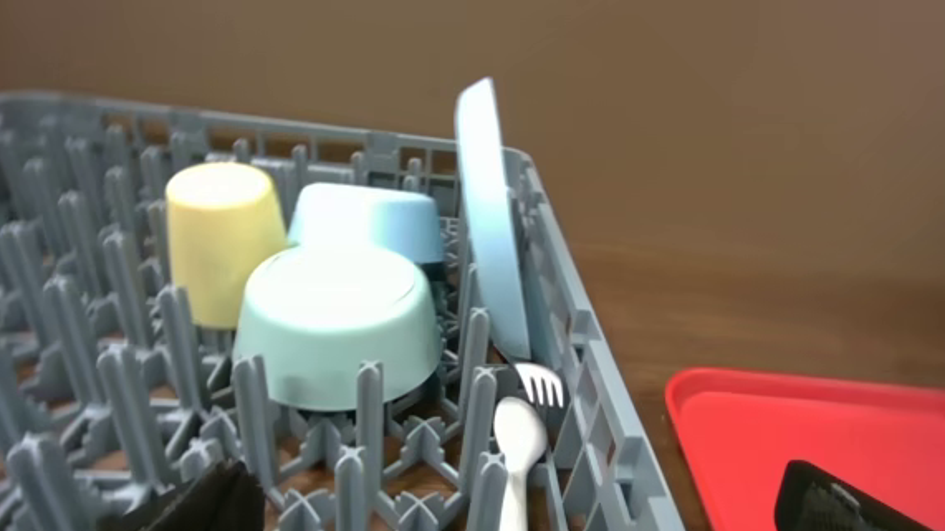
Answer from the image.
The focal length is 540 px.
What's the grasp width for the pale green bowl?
0.103 meters

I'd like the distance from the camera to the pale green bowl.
0.269 meters

